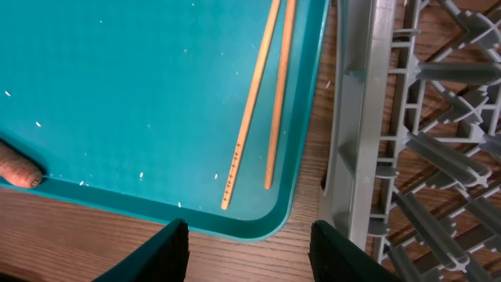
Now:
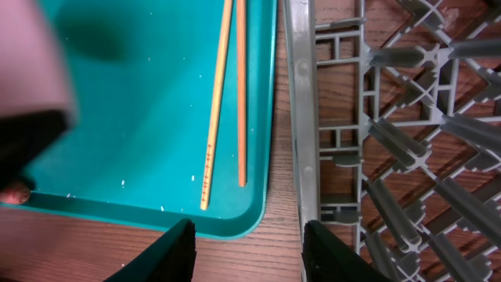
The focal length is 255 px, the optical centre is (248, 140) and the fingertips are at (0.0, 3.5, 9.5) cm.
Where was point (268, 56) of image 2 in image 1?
[313, 61]
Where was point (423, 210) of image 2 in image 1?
[453, 227]
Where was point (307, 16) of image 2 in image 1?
[390, 22]
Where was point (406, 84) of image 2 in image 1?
[451, 101]
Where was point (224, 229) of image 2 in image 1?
[242, 230]
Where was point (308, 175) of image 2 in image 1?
[365, 184]
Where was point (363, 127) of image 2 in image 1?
[401, 139]
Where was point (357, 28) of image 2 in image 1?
[407, 40]
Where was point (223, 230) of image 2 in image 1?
[241, 232]
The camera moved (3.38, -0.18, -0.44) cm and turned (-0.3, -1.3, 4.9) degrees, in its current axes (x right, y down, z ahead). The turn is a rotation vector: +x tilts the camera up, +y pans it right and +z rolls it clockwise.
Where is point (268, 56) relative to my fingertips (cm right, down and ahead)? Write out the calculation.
In image 1: (313, 61)
Lens distortion: small
With the camera's turn undone = (313, 61) rotated by (0.3, 1.3, -4.9) degrees = (312, 54)
Shift in x = 312 - 268 = 44 px
Pixels from centre = 312 - 248 = 64 px
Depth = (focal length × move right - pixels from centre × move ahead) / shift = (255 × 3.38 - 64 × (-0.44)) / 44 = (861.9 - (-28.16)) / 44 = 890.06 / 44 = 20.2 cm
Right of the camera = (x - centre x) × depth / focal length = (268 - 248) × 20.2 / 255 = 1.6 cm
Down from the camera = (y - centre y) × depth / focal length = (56 - 140) × 20.2 / 255 = -6.7 cm
Offset = (right, down, depth) - fingertips = (1.6, -6.7, 20.2) - (0.0, 3.5, 9.5) = (1.6, -10.2, 10.7) cm
Between the fingers? no
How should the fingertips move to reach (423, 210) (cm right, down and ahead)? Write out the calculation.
In image 1: (453, 227)
Lens distortion: small
With the camera's turn undone = (453, 227) rotated by (0.3, 1.3, -4.9) degrees = (469, 209)
Shift in x = 469 - 423 = 46 px
Pixels from centre = 469 - 248 = 221 px
Depth = (focal length × move right - pixels from centre × move ahead) / shift = (255 × 3.38 - 221 × (-0.44)) / 46 = (861.9 - (-97.24)) / 46 = 959.14 / 46 = 20.9 cm
Right of the camera ≈ 14.6 cm
Down from the camera ≈ 5.8 cm
Offset = (right, down, depth) - fingertips = (14.6, 5.8, 20.9) - (0.0, 3.5, 9.5) = (14.6, 2.3, 11.4) cm
Between the fingers? no
